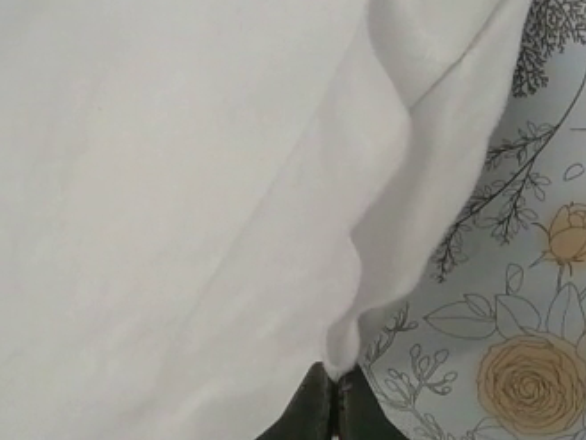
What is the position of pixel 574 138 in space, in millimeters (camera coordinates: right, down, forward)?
(89, -26, 218)

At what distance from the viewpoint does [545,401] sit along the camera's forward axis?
0.773 ft

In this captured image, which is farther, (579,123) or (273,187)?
(273,187)

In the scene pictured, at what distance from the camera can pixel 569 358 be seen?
230 millimetres

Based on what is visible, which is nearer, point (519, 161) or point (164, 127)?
point (519, 161)

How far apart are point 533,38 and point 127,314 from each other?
0.636 feet

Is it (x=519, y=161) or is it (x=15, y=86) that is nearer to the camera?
(x=519, y=161)

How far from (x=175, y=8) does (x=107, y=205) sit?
0.085 metres

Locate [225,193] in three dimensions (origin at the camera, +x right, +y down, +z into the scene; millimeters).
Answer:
(-26, -10, 276)

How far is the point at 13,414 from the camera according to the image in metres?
0.338

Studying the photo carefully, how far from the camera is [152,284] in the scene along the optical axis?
0.970ft

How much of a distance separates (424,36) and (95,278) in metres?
0.172

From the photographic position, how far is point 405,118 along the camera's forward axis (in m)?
0.219

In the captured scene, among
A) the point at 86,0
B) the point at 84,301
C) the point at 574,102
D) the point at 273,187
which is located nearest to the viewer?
the point at 574,102

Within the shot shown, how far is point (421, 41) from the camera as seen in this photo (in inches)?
8.76

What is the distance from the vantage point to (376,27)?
232 millimetres

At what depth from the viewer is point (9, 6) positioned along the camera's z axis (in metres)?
0.306

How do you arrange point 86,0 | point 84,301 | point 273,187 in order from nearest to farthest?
point 273,187, point 86,0, point 84,301

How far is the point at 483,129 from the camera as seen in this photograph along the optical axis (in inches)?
8.38

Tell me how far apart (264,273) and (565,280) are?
0.105 meters

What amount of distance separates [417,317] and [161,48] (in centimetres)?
14.1

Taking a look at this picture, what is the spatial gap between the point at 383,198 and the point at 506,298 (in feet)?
0.188

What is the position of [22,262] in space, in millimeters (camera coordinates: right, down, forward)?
(-122, 20, 325)
